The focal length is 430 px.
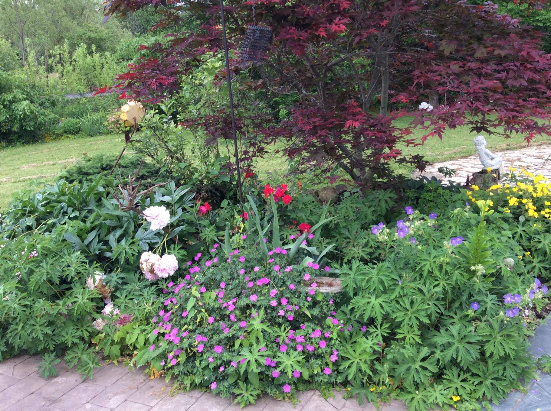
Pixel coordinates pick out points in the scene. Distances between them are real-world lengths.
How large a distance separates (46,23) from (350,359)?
2469 cm

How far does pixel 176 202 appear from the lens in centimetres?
321

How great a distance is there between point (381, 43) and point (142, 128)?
2.20 m

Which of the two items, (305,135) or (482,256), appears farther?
(305,135)

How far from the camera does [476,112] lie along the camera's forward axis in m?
2.42

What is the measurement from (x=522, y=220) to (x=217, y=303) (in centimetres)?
205

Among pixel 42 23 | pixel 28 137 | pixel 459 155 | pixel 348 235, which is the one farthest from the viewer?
pixel 42 23

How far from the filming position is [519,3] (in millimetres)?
3233

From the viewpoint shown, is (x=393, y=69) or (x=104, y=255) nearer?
(x=104, y=255)

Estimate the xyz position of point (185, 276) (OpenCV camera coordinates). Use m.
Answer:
(-0.55, 0.44, 2.66)

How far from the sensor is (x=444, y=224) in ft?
9.16

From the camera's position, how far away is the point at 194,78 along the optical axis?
4.23 metres

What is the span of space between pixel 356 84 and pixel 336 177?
4.06 feet

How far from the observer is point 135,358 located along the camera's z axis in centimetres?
234

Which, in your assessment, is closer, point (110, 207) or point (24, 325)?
point (24, 325)

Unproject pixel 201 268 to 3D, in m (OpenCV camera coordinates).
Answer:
(-0.47, 0.40, 2.72)

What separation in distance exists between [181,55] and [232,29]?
405 mm

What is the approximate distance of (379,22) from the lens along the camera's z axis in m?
2.65

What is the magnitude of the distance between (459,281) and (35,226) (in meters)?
2.74

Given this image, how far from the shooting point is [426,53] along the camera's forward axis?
2.88m

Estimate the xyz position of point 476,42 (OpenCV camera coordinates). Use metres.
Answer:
(1.26, -1.03, 2.69)

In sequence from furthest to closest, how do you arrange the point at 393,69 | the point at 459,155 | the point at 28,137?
the point at 28,137 → the point at 459,155 → the point at 393,69

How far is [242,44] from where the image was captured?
8.58 ft
